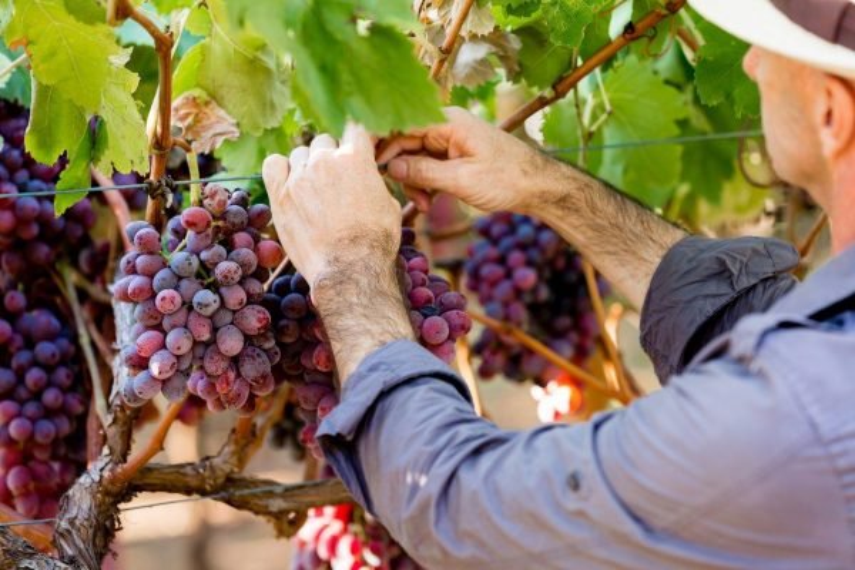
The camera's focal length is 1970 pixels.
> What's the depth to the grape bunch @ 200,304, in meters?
about 1.58 metres
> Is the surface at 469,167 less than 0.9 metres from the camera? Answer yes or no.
no
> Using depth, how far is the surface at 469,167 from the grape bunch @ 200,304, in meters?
about 0.27 metres
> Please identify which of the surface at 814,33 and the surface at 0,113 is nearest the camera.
the surface at 814,33
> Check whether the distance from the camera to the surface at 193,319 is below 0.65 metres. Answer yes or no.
no
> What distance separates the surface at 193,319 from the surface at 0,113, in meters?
about 0.56 metres
